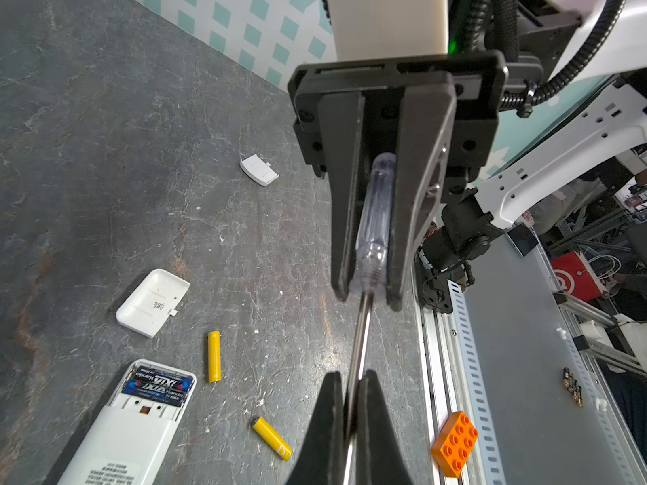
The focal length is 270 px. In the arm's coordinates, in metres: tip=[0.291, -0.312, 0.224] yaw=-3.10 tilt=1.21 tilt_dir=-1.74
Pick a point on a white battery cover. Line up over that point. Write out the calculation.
White battery cover: pixel (153, 302)
Where the gripper would land: (229, 442)
Gap right in the picture ~ -0.097 m
Gap up in the picture ~ 0.099 m
Picture right, in the arm's axes = (cos(yaw), sin(yaw)) = (cos(-3.10), sin(-3.10)) = (-0.999, -0.042)
Picture up, in the arm's axes = (-sin(yaw), cos(yaw)) = (0.042, -0.999)
Move = gap right * picture right + gap up * picture up = -0.097 * (-0.999, -0.042) + 0.099 * (0.042, -0.999) = (0.101, -0.095) m
New position = tip + move = (0.291, -0.312) + (0.101, -0.095) = (0.392, -0.407) m
Distance to move = sqrt(0.101**2 + (-0.095)**2) = 0.139 m
Lined up before moving (within 0.02 m)? 0.139 >= 0.02, so no
